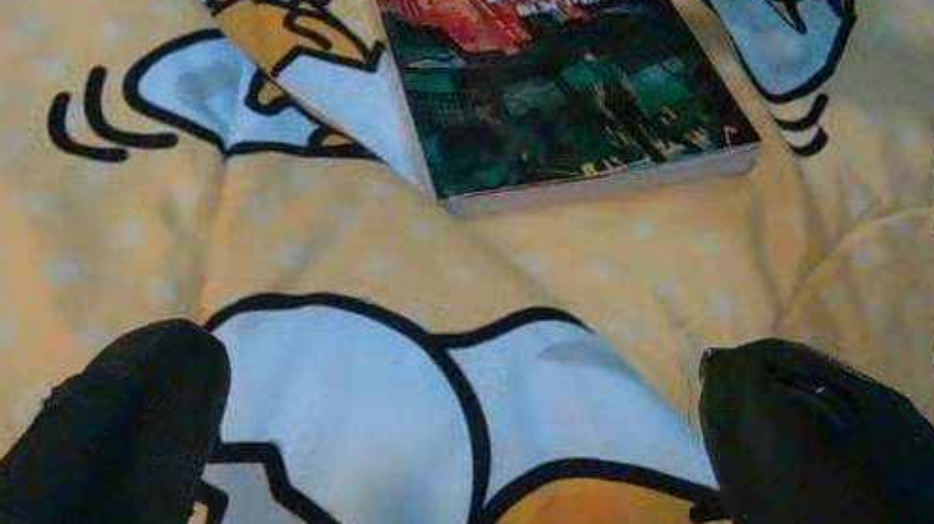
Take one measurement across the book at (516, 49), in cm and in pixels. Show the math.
True size ≈ 13.5 cm
Edges: (402, 79), (673, 9)
Size in the image = √((673 - 402)² + (79 - 9)²) = 280 px
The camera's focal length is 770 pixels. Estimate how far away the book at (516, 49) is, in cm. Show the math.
Distance from the camera = focal length × true size / size in the image = 770 × 13.5 / 280 = 37.1 cm
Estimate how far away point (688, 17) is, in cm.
37.0
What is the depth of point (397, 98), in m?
0.346
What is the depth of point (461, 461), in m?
0.228
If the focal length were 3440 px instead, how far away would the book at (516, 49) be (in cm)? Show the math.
Distance from the camera = focal length × true size / size in the image = 3440 × 13.5 / 280 = 165.9 cm
